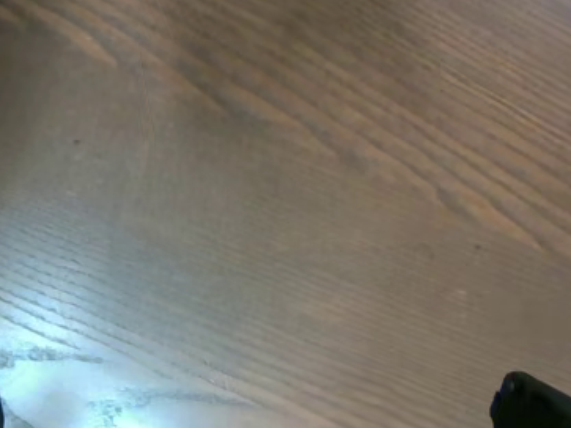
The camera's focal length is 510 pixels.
What's the depth of the spot at pixel x=394, y=120 in this frame, in cm?
37.6 cm
From this vantage point, how far off is the spot at pixel x=469, y=221, in cm?
39.5 cm
From this vantage point, how far off is the spot at pixel x=364, y=250, in cm?
37.4 cm
Give the depth of the spot at pixel x=197, y=397 relative to the camera. Answer in cm.
34.7 cm
Tell me the distance from the viewpoint to the spot at pixel x=312, y=375. Answer in cm.
36.8 cm
Estimate how far from the lens the spot at pixel x=475, y=279 is. Answer in cm.
39.9 cm
